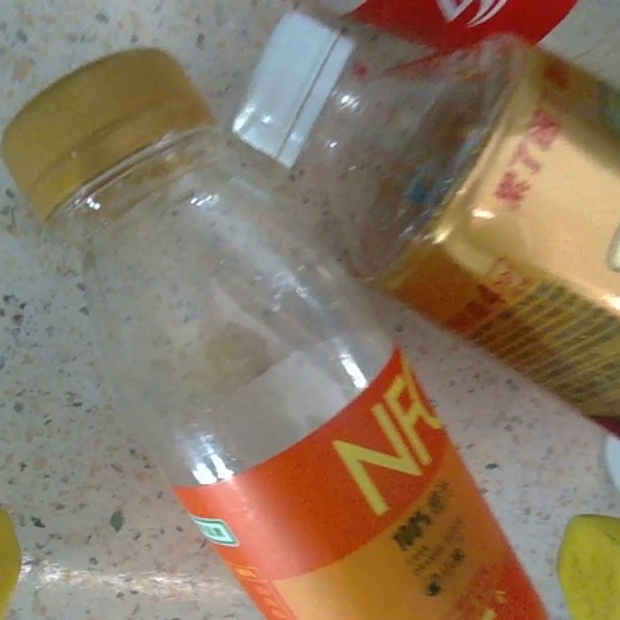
Q: Seen from the camera, does reaching the gold-labelled bottle near (548, 269) from its right put the hand between the orange-labelled bottle near (322, 480) and the gold-labelled bottle near (548, 269)?
A: No.
Q: Turn the image a quarter turn counterclockwise. Which of the orange-labelled bottle near (322, 480) or the gold-labelled bottle near (548, 269) would then be further right?
A: The orange-labelled bottle.
Q: A person stands opposite the camera, facing it. Is 'reach right from the orange-labelled bottle near (322, 480)' the right advice for getting the gold-labelled bottle near (548, 269)?
A: No.
